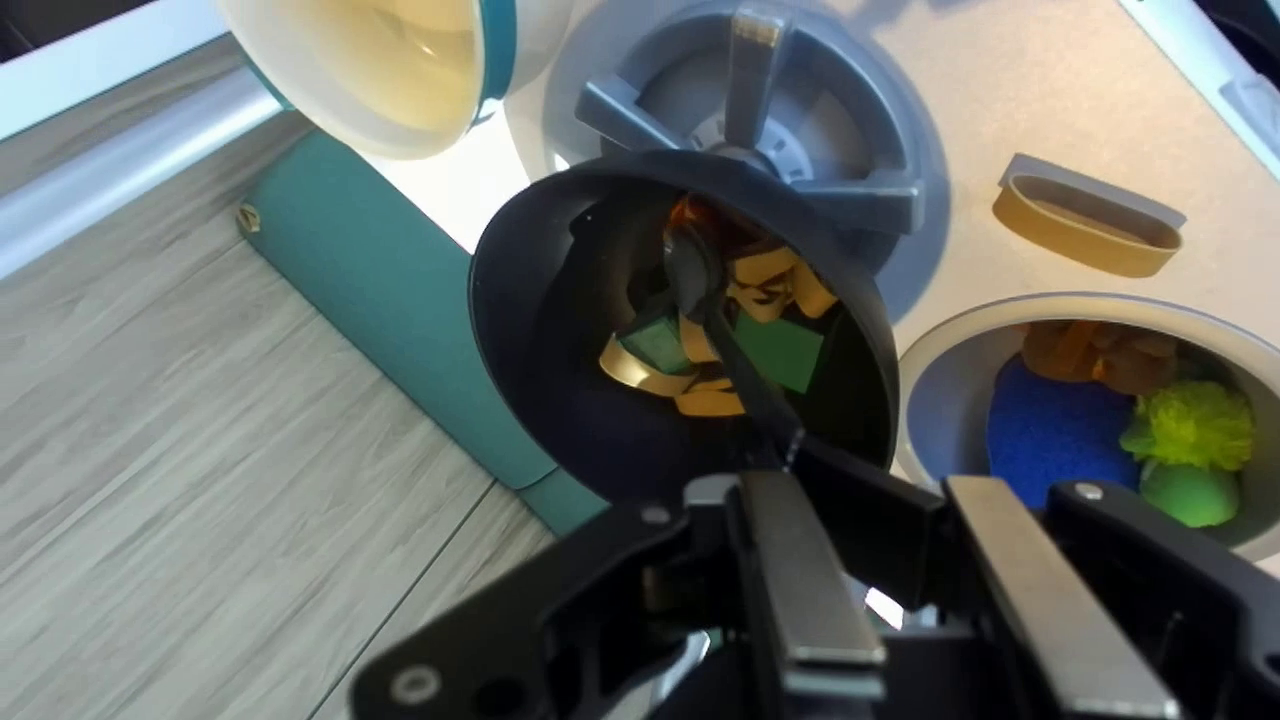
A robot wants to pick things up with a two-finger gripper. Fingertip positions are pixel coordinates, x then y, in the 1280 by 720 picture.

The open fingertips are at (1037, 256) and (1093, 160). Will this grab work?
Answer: Yes

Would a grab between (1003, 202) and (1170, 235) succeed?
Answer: No

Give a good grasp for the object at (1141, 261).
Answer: [[1054, 256], [1115, 174]]

